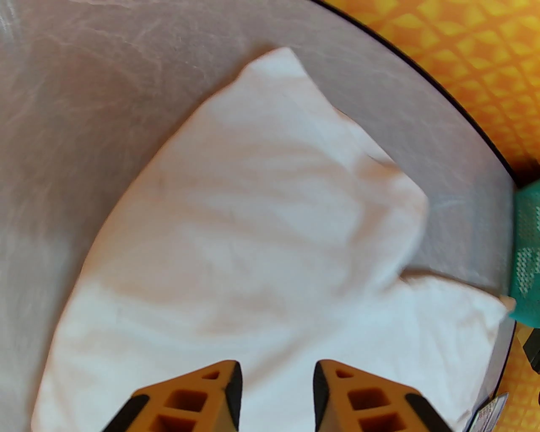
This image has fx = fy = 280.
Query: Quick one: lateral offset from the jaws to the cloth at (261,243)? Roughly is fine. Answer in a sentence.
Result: The side-to-side move that centers the gripper on the cloth is 4 millimetres right.
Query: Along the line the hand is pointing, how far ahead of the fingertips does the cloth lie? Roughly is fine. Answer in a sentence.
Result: In the gripper's forward direction, the gap from the tips to the cloth measures 94 millimetres.
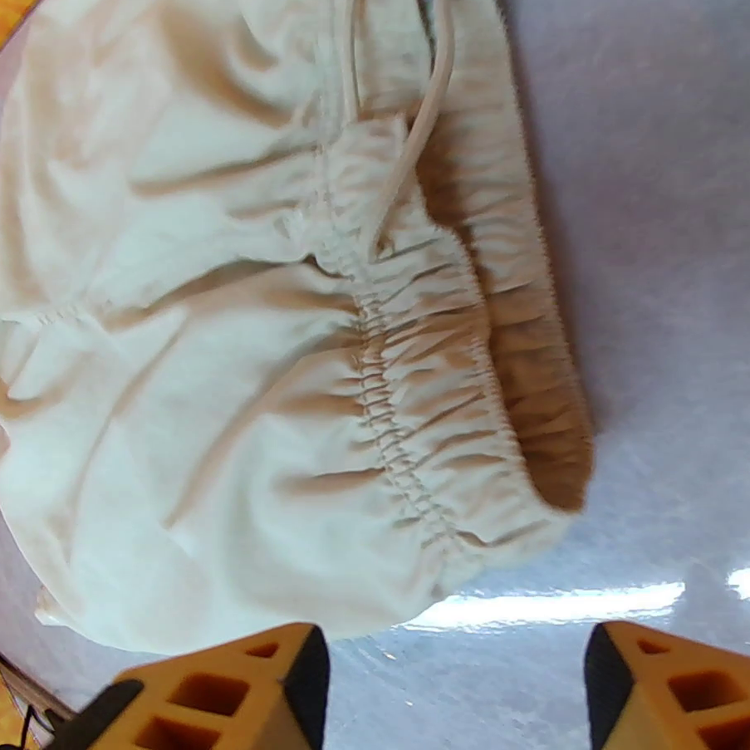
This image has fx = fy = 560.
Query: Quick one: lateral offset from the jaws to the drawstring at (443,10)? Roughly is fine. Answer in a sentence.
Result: The side-to-side move that centers the gripper on the drawstring at (443,10) is 2 millimetres left.
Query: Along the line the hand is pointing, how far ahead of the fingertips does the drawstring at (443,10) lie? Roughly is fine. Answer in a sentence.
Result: In the gripper's forward direction, the gap from the tips to the drawstring at (443,10) measures 152 millimetres.
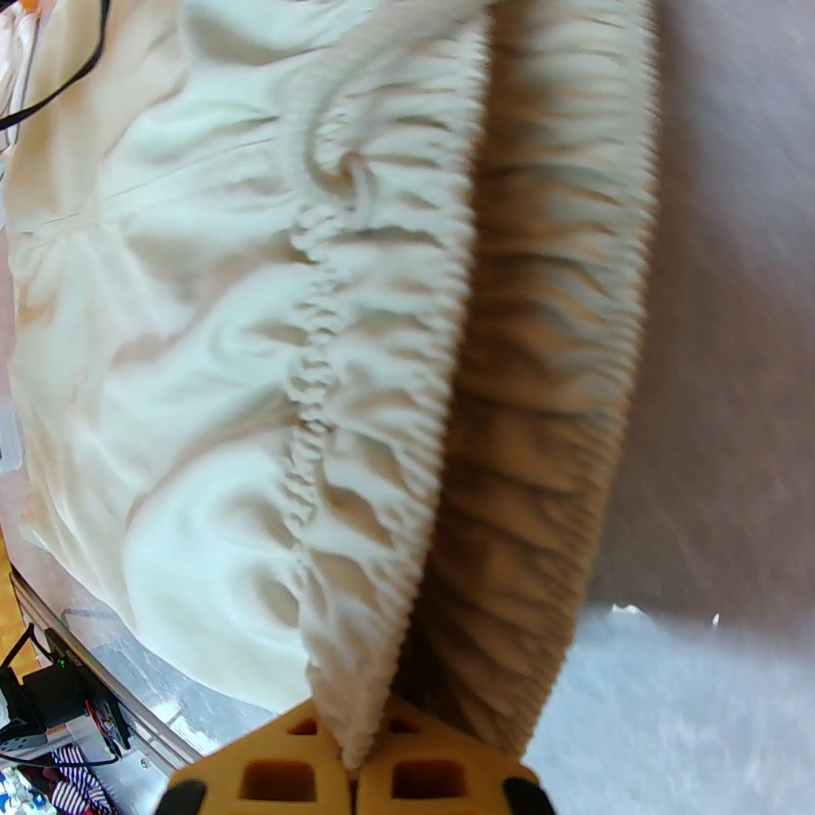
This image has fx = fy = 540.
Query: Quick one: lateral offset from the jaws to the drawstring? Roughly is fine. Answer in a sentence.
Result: The side-to-side move that centers the gripper on the drawstring is 10 millimetres right.
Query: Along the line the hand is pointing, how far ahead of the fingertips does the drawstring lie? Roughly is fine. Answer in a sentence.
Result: In the gripper's forward direction, the gap from the tips to the drawstring measures 54 millimetres.
